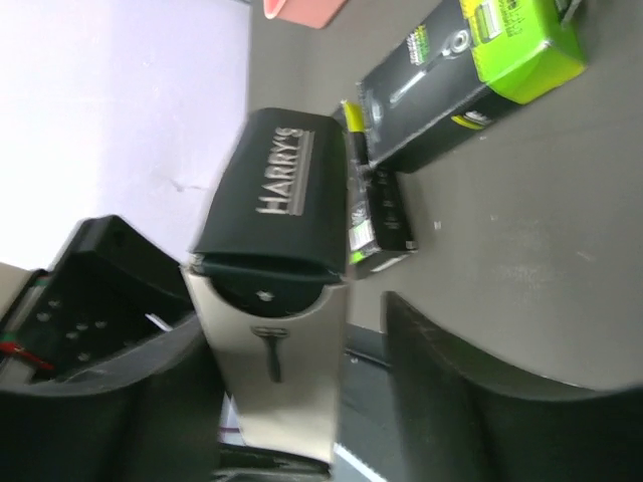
### Estimate how far from the lens the surface at (284, 254) is.
79 millimetres

### Distance between the surface at (284, 254) and the surface at (8, 233) please
844 millimetres

### Guess how far the surface at (184, 436) is from the lens.
84 millimetres

### Let me know the depth of the surface at (420, 209).
405 millimetres

### Tell me the distance between the camera and the surface at (8, 233).
708 millimetres

### Which object lies further away from the lens, the surface at (147, 284) or the surface at (165, 35)?
the surface at (165, 35)

### How far is the surface at (400, 173) from where the picture was taken?
430 millimetres

### Length of the straight line joining the surface at (184, 436) and the surface at (420, 209)?
355 millimetres

